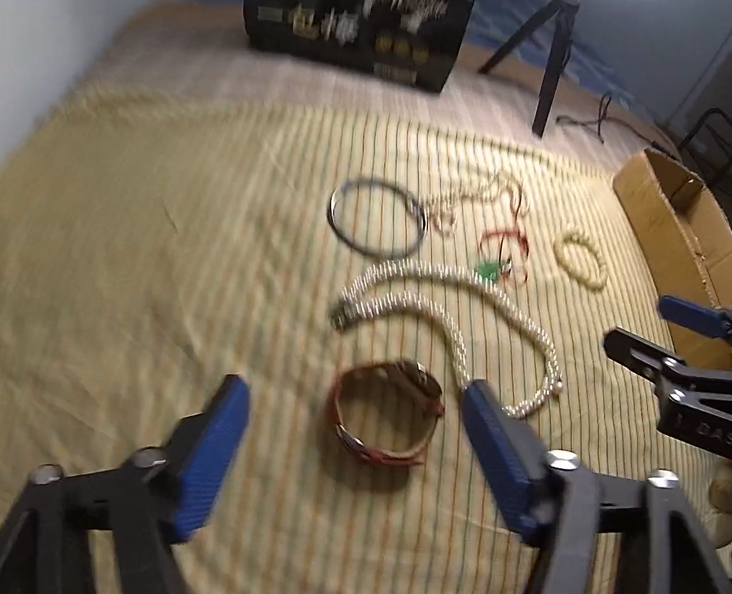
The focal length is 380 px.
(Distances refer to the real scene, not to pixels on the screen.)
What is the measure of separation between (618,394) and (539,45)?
2.551 feet

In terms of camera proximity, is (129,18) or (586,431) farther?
(129,18)

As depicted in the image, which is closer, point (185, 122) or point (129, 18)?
point (185, 122)

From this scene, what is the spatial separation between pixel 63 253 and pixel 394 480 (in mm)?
248

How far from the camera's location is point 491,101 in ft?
1.29

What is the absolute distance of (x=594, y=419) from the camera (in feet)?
0.73

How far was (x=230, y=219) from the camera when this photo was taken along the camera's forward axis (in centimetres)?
23.3

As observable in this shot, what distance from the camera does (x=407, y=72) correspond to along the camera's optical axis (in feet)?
1.15

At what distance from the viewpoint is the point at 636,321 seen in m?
0.27

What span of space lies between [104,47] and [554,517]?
561 millimetres

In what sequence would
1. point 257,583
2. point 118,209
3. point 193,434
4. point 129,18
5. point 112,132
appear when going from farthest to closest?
point 129,18 → point 112,132 → point 118,209 → point 257,583 → point 193,434

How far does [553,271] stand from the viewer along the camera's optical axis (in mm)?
276

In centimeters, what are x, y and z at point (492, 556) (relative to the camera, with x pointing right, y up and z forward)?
(7.3, -14.7, 17.1)

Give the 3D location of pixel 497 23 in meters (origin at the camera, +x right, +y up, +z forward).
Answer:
(0.303, 0.610, 0.654)

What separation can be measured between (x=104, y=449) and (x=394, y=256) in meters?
0.21

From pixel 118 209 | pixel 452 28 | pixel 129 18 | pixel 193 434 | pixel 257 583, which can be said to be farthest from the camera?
pixel 129 18

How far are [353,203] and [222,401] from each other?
19.6 centimetres

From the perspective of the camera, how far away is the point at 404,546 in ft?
0.55

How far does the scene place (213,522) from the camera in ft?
0.50

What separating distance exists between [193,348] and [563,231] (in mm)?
303

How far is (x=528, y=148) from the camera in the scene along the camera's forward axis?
337 mm

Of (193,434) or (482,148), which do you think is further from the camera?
(482,148)

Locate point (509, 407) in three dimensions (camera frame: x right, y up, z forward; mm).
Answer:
(88, -68, 215)
